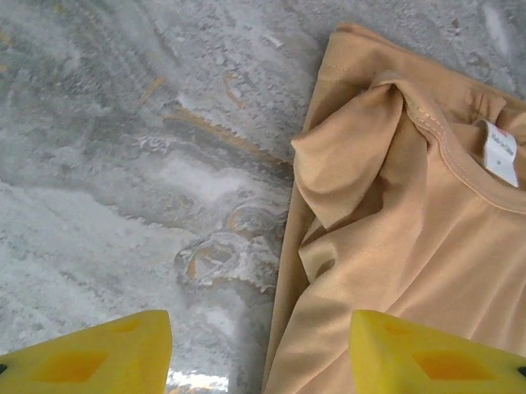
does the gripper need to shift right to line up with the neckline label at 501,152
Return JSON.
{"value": true}

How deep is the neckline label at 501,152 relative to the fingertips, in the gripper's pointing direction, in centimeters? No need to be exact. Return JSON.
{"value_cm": 11}

